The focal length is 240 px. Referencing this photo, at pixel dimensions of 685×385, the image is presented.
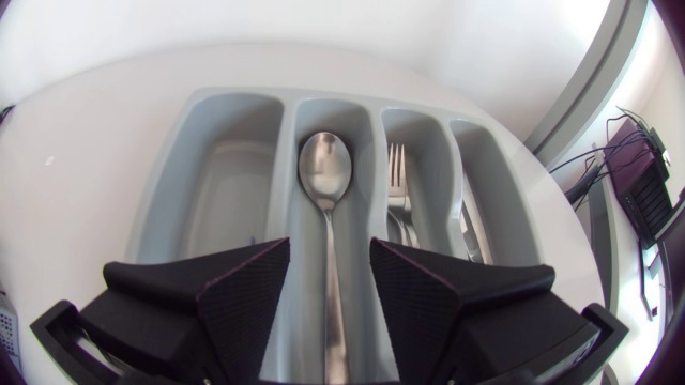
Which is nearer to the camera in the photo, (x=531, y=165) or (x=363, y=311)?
(x=363, y=311)

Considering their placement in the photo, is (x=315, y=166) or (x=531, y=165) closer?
(x=315, y=166)

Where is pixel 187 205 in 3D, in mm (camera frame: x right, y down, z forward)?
(-113, 20, 166)

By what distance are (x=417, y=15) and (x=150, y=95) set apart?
451 millimetres

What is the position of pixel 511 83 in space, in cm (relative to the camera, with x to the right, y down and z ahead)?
(44.3, -24.0, 45.1)

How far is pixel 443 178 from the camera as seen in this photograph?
0.598 feet

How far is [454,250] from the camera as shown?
161mm

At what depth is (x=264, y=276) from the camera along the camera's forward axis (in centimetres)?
8.8

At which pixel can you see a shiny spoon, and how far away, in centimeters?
[326, 176], 18.5 centimeters

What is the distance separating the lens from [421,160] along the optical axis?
209 millimetres

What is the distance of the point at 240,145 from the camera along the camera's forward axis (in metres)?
0.211

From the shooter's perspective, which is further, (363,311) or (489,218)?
(489,218)

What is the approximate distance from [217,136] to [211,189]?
0.163ft

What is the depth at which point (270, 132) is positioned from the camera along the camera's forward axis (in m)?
0.199

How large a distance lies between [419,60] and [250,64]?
12.59 inches

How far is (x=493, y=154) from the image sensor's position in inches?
7.71

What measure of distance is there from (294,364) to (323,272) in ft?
0.223

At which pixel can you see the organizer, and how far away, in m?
(230,98), 0.175 m

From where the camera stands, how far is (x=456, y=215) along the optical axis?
6.81 inches
